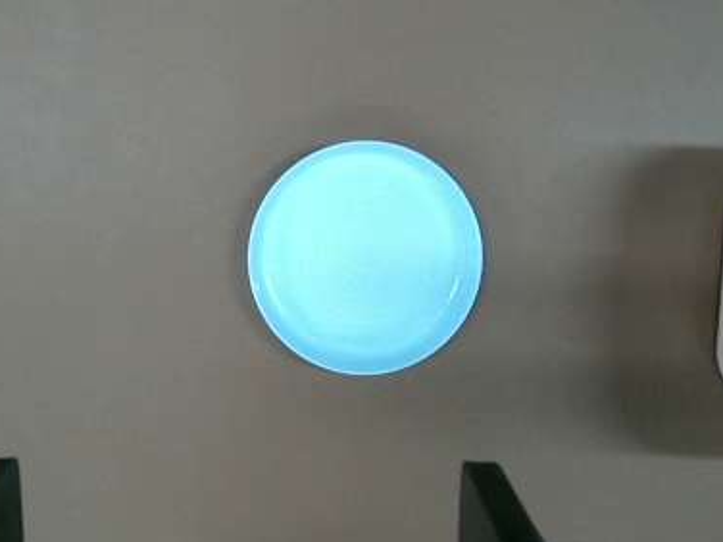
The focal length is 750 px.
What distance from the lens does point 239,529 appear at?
2.046ft

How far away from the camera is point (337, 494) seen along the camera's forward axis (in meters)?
0.631

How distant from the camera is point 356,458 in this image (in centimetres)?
63.0

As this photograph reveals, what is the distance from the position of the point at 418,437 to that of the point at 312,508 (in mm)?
106

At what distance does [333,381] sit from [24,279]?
0.265 meters

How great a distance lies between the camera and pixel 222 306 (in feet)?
1.978

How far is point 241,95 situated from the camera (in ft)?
1.928

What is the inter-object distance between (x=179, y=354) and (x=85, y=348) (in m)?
0.077

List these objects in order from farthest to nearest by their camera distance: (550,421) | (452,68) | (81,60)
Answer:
(550,421) → (452,68) → (81,60)

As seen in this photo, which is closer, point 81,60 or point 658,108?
point 81,60

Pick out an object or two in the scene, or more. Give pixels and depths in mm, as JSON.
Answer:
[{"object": "blue plate", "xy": [366, 260], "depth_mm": 608}]

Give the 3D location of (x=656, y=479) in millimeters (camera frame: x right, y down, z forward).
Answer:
(246, 174, 665)

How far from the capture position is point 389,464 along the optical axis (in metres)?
0.634

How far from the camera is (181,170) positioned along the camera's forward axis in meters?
0.587

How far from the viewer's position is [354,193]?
601 millimetres

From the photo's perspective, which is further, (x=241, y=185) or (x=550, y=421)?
(x=550, y=421)

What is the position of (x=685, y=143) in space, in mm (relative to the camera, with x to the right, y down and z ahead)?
(267, -107, 639)

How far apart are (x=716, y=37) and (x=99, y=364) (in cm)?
57.5
